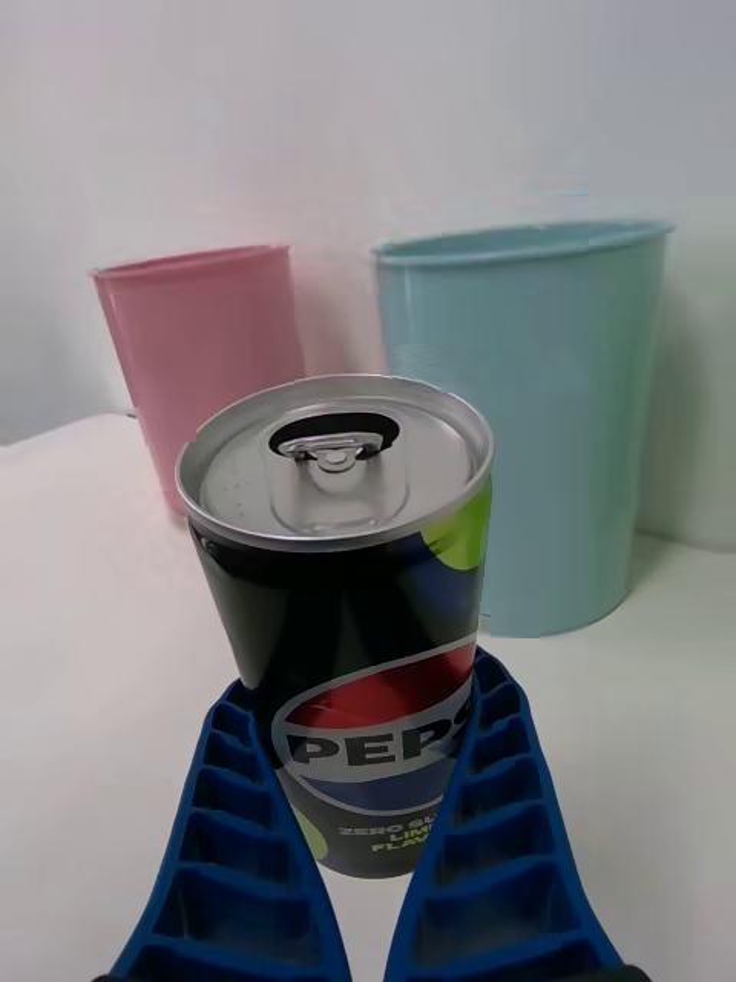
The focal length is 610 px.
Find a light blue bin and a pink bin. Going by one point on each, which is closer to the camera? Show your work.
Light blue bin: at (558, 349), depth ≈ 28.6 cm
Pink bin: at (183, 342), depth ≈ 44.8 cm
Comparison: 28.6 < 44.8
Answer: light blue bin
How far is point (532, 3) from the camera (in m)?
0.35
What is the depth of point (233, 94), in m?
0.51
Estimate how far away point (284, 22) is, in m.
0.46
